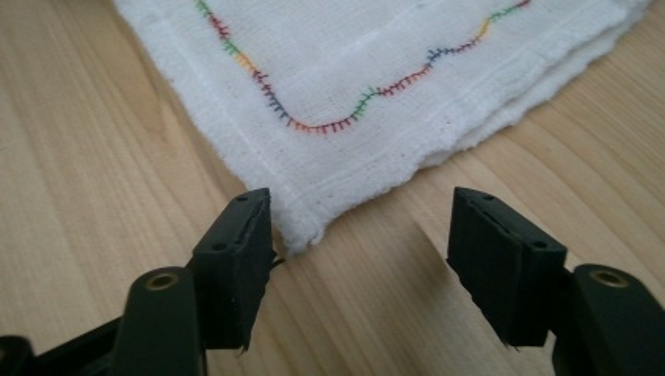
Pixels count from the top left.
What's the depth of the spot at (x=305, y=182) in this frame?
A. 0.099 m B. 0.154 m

A.

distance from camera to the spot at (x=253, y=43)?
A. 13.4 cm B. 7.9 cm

A.

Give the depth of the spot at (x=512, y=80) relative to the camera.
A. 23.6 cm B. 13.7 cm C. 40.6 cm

B.

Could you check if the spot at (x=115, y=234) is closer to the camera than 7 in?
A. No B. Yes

B.

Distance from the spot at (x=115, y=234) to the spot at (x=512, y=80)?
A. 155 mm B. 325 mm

A.

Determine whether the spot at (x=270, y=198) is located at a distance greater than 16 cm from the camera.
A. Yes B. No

B.

